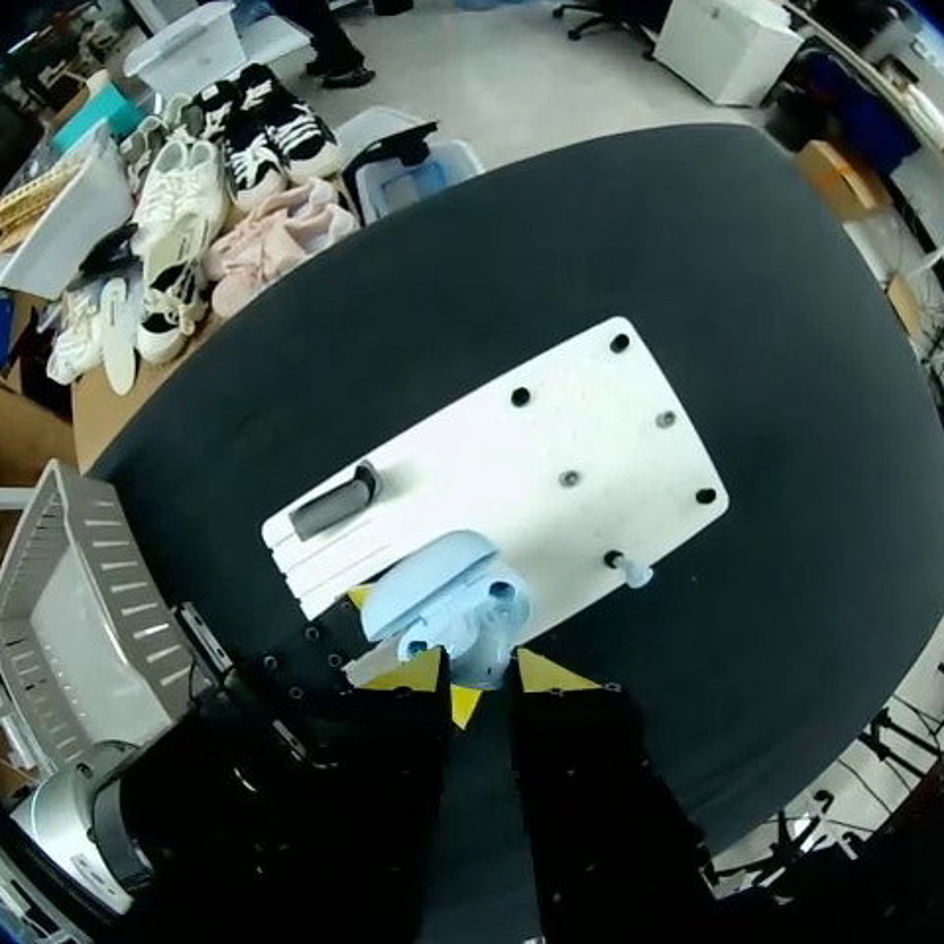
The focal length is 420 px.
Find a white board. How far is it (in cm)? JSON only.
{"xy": [482, 467], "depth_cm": 26.3}
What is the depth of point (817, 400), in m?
0.27
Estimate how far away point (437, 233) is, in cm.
27.5
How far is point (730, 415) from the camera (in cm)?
27.0
